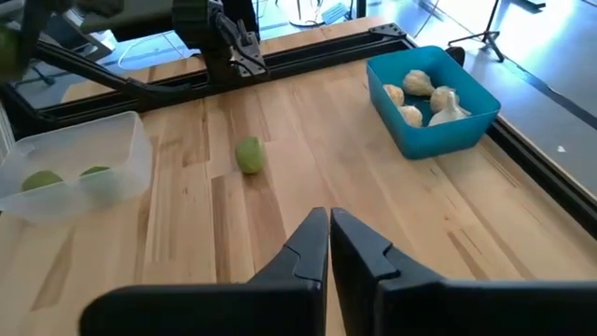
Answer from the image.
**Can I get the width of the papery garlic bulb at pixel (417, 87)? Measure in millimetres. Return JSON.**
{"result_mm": 42}

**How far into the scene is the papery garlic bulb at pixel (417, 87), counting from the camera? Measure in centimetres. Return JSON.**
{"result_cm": 49.3}

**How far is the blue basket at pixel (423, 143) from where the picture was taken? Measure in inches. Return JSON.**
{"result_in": 15.5}

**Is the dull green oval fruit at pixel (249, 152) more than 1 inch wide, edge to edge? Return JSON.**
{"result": true}

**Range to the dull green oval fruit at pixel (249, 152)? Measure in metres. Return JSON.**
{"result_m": 0.422}

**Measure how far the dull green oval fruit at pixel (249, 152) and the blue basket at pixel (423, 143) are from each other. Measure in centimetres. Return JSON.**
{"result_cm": 23.4}

